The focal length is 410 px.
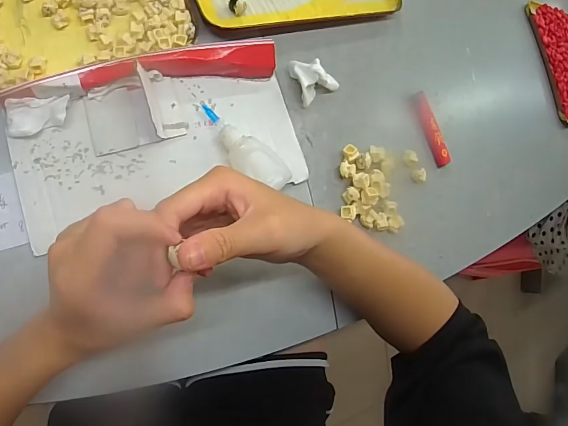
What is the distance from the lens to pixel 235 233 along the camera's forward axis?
223 millimetres

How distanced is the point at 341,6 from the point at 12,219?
1.218 feet

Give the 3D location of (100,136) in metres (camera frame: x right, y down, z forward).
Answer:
(-0.143, -0.060, 0.297)

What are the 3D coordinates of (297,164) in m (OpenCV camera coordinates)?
(0.012, -0.041, 0.358)

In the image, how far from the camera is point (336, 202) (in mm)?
373

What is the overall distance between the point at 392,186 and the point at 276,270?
14.0cm

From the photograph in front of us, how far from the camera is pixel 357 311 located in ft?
1.14

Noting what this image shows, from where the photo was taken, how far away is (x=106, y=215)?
0.611 ft

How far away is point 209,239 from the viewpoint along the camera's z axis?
0.697 ft

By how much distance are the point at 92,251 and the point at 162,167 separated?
0.14 meters

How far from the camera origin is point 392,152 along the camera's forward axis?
39.7 cm

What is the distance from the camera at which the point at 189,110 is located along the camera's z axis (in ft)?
1.07

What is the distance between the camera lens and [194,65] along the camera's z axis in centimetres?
31.4

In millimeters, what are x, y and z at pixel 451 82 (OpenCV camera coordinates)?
(208, -139, 444)

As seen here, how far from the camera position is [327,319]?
36.9 cm
